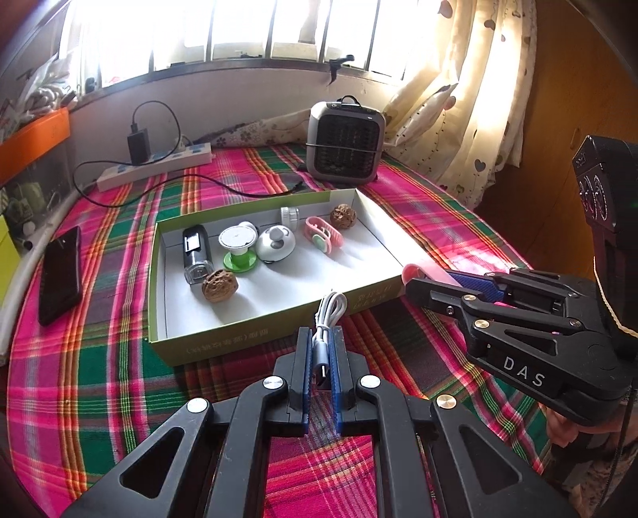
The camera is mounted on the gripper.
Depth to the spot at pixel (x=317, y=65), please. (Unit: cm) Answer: Approximately 45.2 centimetres.
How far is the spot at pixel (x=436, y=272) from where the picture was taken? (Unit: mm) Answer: I'd say 146 millimetres.
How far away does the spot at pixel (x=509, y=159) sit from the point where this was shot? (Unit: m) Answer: Somewhere near 0.695 metres.
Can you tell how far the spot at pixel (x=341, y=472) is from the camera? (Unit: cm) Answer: Somewhere near 11.4 centimetres.
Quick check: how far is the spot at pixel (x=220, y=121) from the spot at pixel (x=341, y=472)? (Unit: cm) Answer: Approximately 63.8 centimetres.
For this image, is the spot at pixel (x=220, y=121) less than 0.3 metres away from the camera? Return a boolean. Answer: False
